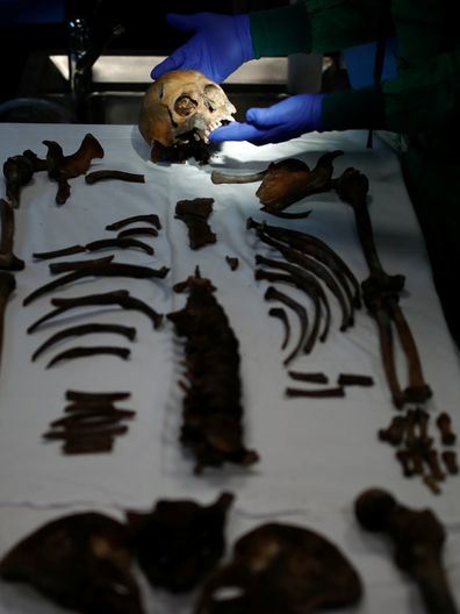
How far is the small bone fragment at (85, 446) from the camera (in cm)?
269.1
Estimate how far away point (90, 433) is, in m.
2.742
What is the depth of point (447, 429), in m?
2.748
